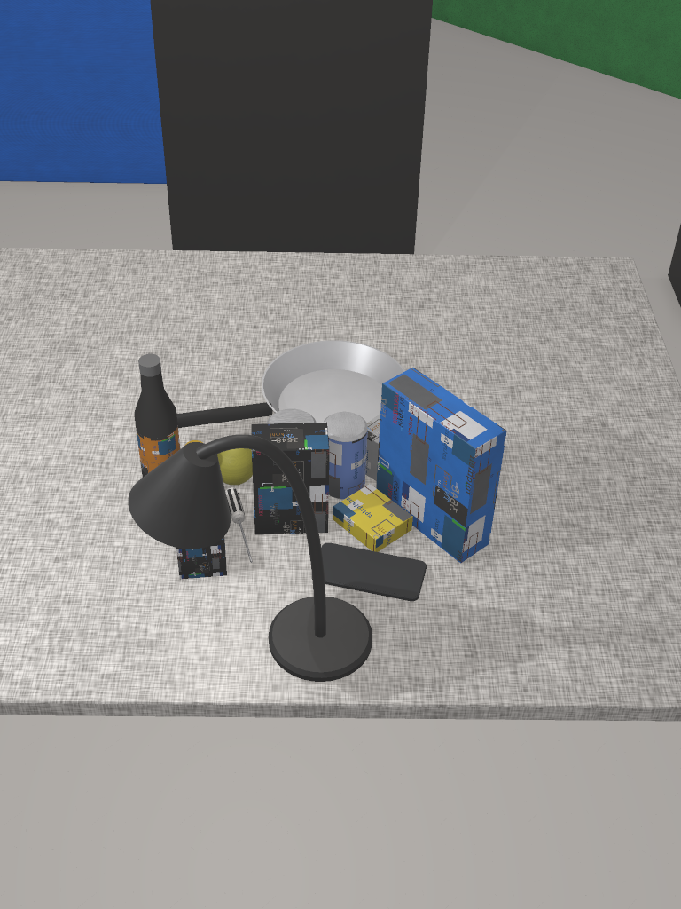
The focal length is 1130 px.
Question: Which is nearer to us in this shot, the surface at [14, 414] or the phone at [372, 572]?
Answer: the phone at [372, 572]

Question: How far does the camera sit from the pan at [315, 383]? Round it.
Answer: 1.9 meters

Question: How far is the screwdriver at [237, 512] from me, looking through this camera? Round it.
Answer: 1.6 meters

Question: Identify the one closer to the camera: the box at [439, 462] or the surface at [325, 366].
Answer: the box at [439, 462]

